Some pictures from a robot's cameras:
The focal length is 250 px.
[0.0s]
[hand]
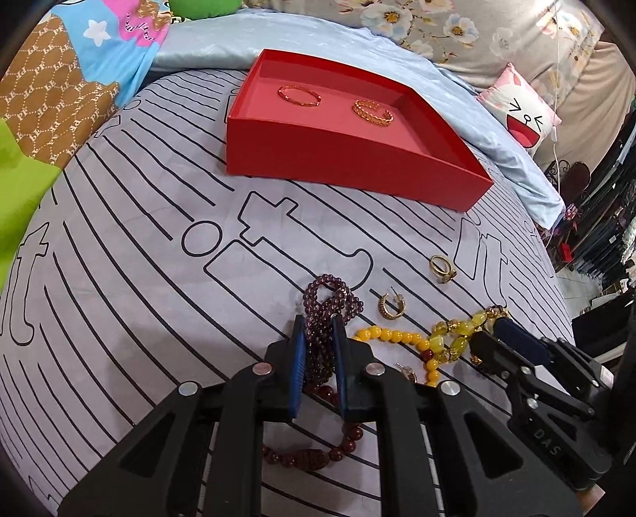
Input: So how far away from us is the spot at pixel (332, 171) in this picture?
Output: 0.174 metres
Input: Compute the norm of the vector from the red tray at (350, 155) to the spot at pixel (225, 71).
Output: 0.286 metres
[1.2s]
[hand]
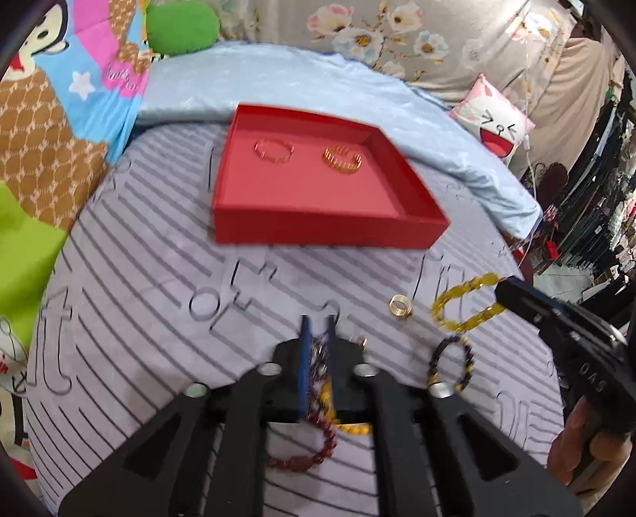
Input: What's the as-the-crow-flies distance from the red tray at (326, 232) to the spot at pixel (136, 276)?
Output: 0.175 metres
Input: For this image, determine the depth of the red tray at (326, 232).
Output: 0.220 metres
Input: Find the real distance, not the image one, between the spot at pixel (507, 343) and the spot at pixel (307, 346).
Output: 0.294 metres
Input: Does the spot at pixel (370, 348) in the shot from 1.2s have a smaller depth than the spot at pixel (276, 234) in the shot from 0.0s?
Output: no
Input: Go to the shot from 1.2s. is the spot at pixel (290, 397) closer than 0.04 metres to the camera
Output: no
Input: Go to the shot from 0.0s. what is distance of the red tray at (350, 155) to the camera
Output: 0.161 metres
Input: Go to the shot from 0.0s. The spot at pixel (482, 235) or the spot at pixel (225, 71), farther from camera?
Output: the spot at pixel (225, 71)
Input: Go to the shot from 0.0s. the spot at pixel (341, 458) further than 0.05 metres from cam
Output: yes
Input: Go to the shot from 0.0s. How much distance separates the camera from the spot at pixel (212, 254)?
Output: 0.134 metres
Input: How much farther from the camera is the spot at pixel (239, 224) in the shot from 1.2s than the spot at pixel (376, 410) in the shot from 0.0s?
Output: 0.128 metres
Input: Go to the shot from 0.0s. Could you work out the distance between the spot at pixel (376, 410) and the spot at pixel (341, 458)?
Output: 0.062 metres
